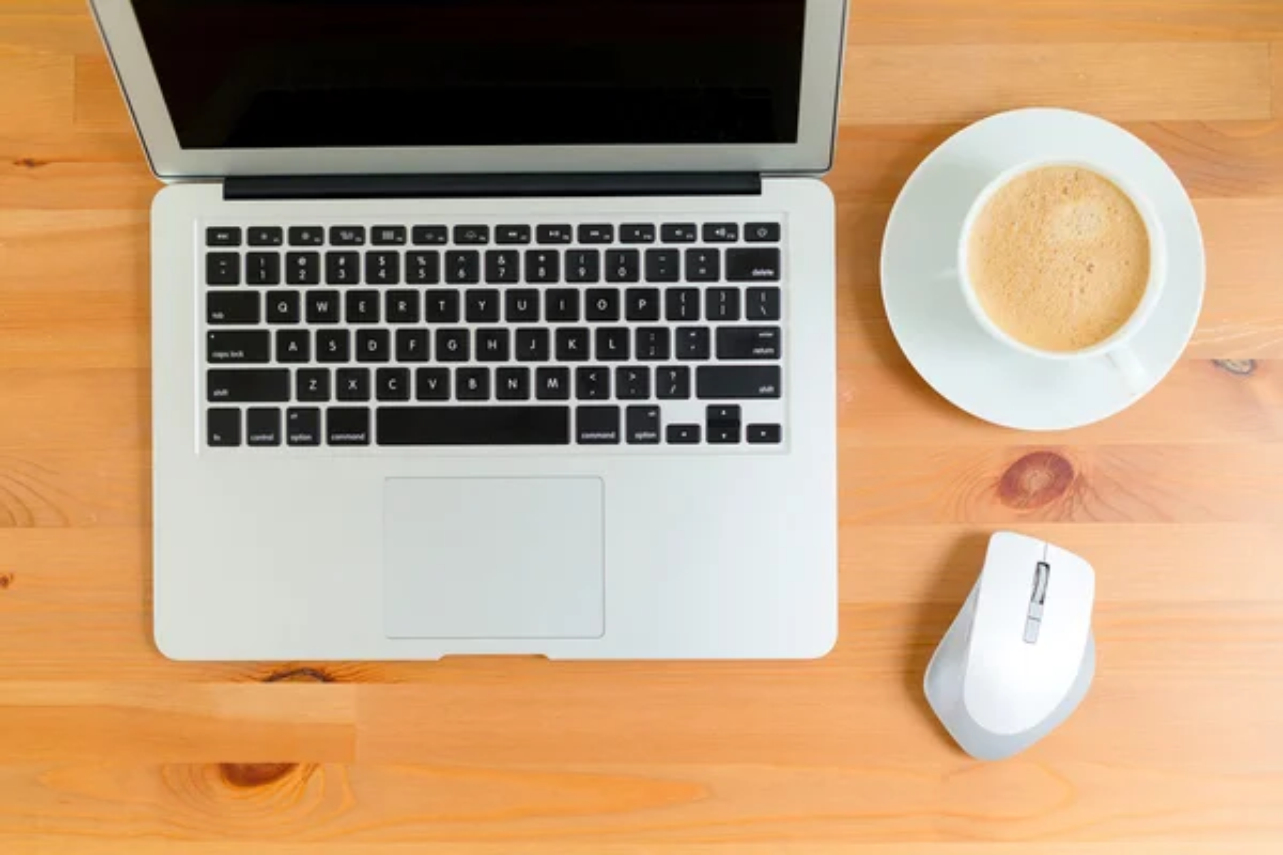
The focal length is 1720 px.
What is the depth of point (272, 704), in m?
0.86
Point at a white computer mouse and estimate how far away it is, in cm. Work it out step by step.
Location: (1016, 648)
Endpoints: (976, 757), (1053, 546)
Span in pixels = √((1053 - 976)² + (757 - 546)²) = 225 px
Real span ≈ 10.6 cm
Depth = focal length · real span / span in pixels = 1720 · 10.6 / 225 = 81.0 cm
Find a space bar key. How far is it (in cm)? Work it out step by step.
Location: (473, 426)
Endpoints: (377, 426), (569, 424)
Span in pixels = √((569 - 377)² + (426 - 424)²) = 192 px
Real span ≈ 9.1 cm
Depth = focal length · real span / span in pixels = 1720 · 9.1 / 192 = 81.5 cm
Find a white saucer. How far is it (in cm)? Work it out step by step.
Location: (941, 293)
Endpoints: (997, 422), (1057, 110)
Span in pixels = √((1057 - 997)² + (422 - 110)²) = 318 px
Real span ≈ 15.2 cm
Depth = focal length · real span / span in pixels = 1720 · 15.2 / 318 = 82.2 cm
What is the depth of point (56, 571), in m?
0.86
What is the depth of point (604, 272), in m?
0.82
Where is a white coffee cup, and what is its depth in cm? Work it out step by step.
Location: (1136, 317)
Endpoints: (984, 189), (1151, 375)
Span in pixels = √((1151 - 984)² + (375 - 189)²) = 250 px
Real span ≈ 11.6 cm
Depth = focal length · real span / span in pixels = 1720 · 11.6 / 250 = 79.8 cm
